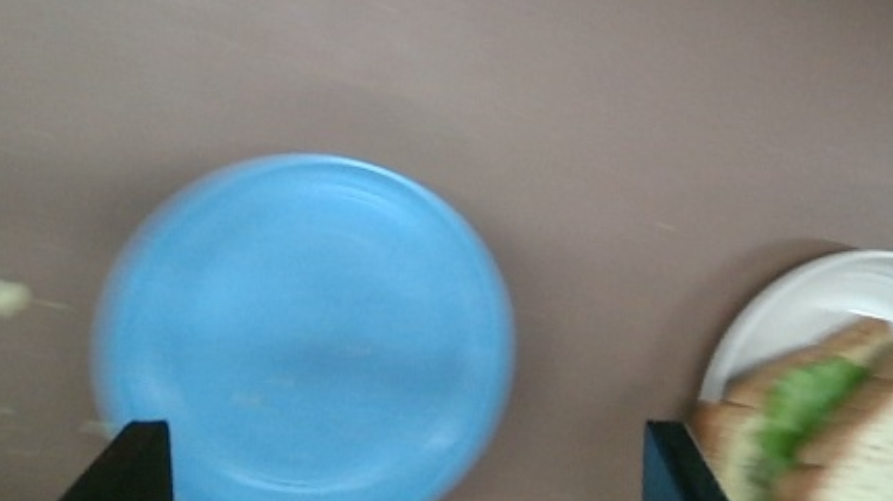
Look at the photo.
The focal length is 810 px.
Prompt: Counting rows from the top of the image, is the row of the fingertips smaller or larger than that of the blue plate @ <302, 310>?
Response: Larger.

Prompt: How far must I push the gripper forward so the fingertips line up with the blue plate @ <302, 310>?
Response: 25.4 centimetres.

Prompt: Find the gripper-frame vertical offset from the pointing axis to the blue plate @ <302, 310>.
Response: 5.3 centimetres down.

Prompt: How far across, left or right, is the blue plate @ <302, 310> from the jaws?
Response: 7.3 centimetres to the left.

